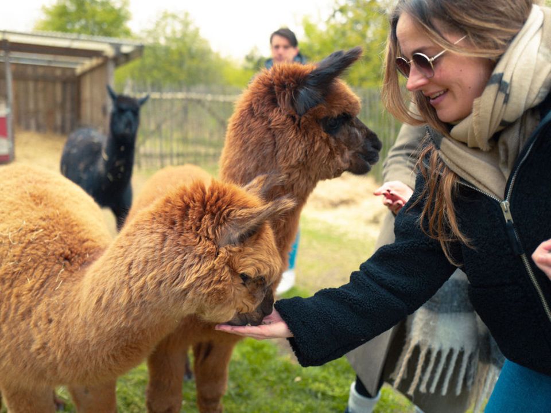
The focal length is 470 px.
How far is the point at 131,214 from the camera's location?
114 inches

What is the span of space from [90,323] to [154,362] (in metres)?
0.81

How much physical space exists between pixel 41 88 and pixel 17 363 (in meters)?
15.9

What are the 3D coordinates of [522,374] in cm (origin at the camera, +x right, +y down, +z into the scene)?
(81, 55, 154)

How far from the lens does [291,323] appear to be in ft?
5.46

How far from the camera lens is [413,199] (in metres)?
1.69

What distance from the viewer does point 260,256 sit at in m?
1.70

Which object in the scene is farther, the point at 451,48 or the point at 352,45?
the point at 352,45

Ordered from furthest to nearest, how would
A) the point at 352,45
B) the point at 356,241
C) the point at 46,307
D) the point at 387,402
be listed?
1. the point at 352,45
2. the point at 356,241
3. the point at 387,402
4. the point at 46,307

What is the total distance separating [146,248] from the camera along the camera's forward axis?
165cm

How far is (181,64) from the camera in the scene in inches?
950

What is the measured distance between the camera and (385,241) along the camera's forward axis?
7.73ft

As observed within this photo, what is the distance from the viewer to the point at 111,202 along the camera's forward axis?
17.4 ft

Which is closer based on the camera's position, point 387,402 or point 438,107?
point 438,107

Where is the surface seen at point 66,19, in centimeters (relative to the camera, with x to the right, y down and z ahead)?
(-925, -826, 2072)

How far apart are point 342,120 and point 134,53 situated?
34.5 ft

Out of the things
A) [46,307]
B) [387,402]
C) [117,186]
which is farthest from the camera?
[117,186]

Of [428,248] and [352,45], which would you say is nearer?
[428,248]

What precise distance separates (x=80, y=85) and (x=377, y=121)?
10511 millimetres

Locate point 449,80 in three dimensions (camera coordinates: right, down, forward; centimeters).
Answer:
(52, -37, 139)

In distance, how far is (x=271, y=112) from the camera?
7.75ft

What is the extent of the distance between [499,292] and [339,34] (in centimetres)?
1295

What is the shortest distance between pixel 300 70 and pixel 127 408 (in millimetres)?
2417
